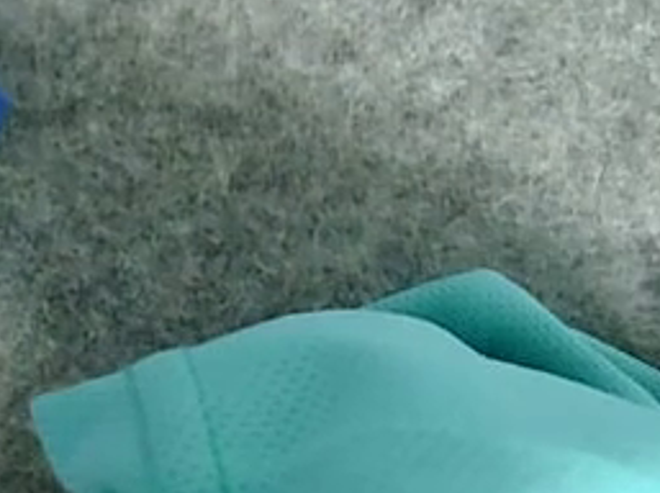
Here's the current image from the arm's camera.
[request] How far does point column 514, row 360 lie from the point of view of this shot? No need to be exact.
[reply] It's about 17 centimetres away.
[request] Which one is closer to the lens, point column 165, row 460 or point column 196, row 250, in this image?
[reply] That would be point column 165, row 460.
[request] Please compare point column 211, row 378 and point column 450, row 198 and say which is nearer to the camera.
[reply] That's point column 211, row 378.
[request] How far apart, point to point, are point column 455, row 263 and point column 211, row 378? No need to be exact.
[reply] Just about 7 centimetres.
